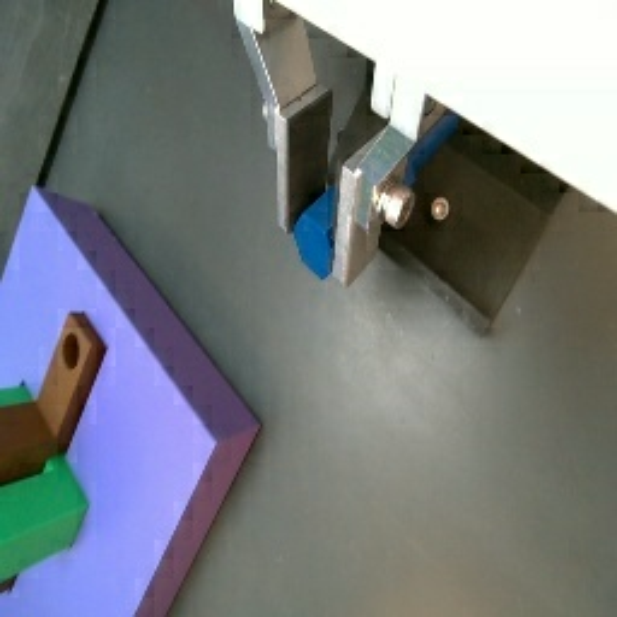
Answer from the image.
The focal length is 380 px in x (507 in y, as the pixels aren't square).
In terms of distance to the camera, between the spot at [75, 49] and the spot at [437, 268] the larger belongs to the spot at [75, 49].
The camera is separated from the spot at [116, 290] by 0.267 meters.
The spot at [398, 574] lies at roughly 0.224 meters from the camera.
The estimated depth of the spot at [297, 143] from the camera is 0.138 meters.
